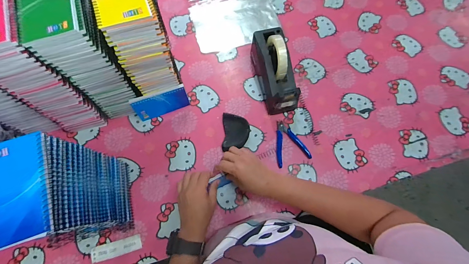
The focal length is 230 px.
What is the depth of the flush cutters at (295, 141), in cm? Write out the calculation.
Opposite edges: (281, 121), (281, 168)
True size: about 12.1 cm
Size in pixels = 168 - 121 = 47 px
Distance from the camera = focal length * true size / size in pixels = 230 * 12.1 / 47 = 59.2 cm
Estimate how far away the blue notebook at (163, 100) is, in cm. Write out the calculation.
Opposite edges: (134, 111), (186, 94)
True size: about 13.9 cm
Size in pixels = sqrt((186 - 134)^2 + (111 - 94)^2) = 55 px
Distance from the camera = focal length * true size / size in pixels = 230 * 13.9 / 55 = 58.1 cm
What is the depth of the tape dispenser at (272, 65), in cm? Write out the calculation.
Opposite edges: (262, 30), (286, 112)
True size: about 21.8 cm
Size in pixels = sqrt((286 - 262)^2 + (112 - 30)^2) = 85 px
Distance from the camera = focal length * true size / size in pixels = 230 * 21.8 / 85 = 59.0 cm
